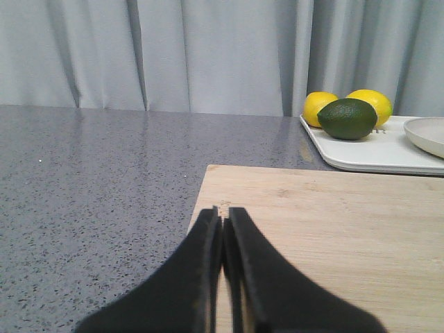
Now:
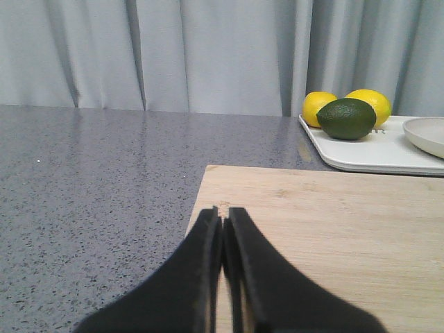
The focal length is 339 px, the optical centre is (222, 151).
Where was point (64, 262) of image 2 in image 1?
[66, 261]
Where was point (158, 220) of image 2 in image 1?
[159, 220]
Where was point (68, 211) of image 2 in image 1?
[70, 210]
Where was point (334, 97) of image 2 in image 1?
[335, 97]
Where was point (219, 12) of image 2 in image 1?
[220, 13]
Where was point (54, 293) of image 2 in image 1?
[56, 291]
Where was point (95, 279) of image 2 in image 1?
[97, 278]
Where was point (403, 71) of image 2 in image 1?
[404, 71]
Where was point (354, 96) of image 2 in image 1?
[355, 96]
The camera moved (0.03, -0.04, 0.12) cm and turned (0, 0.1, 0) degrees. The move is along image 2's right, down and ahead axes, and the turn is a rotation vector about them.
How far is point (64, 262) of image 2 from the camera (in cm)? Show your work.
In image 1: (66, 261)
Lens distortion: small
Corrected for the turn = (66, 261) rotated by (0, -0.1, 0) degrees = (65, 261)
Parallax in x = 65 − 64 = 1 px, too small to triangulate
Depth by eye ≈ 25.1 cm
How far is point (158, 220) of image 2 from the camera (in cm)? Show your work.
In image 1: (159, 220)
Lens distortion: small
Corrected for the turn = (159, 220) rotated by (0, -0.1, 0) degrees = (158, 220)
Parallax in x = 158 − 158 = 0 px, too small to triangulate
Depth by eye ≈ 30.8 cm
